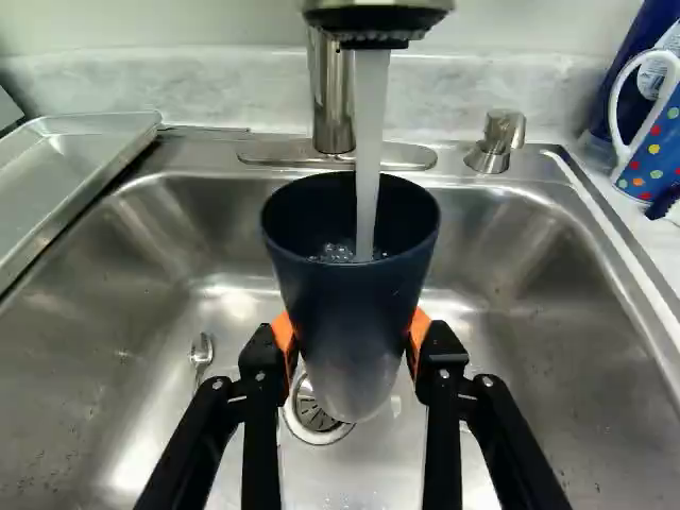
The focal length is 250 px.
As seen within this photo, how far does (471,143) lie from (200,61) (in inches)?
15.04

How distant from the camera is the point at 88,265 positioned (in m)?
0.271

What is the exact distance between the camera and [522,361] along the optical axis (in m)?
0.324

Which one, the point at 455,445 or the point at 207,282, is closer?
the point at 455,445

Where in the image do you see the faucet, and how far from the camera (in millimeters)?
(374, 19), 69 millimeters

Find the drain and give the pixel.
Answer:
(317, 414)

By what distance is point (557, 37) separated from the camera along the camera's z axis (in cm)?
29.7

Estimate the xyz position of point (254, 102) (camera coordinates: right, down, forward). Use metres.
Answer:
(-0.137, -0.236, 0.358)

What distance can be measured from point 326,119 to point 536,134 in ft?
0.999

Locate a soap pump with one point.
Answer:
(495, 141)

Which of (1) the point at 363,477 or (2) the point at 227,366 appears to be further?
(2) the point at 227,366

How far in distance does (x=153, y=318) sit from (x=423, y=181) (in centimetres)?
41.5

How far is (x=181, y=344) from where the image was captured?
380mm

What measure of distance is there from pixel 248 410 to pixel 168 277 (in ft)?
1.187

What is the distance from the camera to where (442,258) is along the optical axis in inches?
14.54

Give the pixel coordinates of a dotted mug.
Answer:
(650, 149)

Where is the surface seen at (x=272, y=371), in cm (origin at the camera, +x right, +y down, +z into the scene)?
(-3.8, 5.1, 12.2)

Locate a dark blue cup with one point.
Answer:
(345, 303)

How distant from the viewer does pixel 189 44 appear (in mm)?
330

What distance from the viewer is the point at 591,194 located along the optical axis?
284 millimetres

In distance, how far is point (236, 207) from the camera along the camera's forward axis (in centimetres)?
34.3

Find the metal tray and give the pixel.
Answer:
[81,159]

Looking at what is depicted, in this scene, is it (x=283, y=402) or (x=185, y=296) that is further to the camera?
(x=185, y=296)
